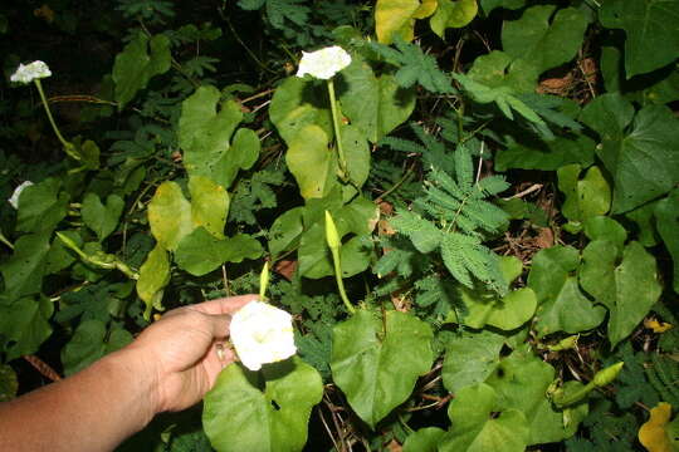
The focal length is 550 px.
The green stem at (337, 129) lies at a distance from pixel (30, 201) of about five hundred thirty-nine millimetres.
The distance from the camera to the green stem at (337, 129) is six hundred forty-five millimetres.
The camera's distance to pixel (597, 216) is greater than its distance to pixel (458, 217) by one hundred nineteen millimetres.
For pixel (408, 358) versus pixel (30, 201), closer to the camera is pixel (408, 358).
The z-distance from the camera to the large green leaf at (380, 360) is five hundred ninety-nine millimetres.
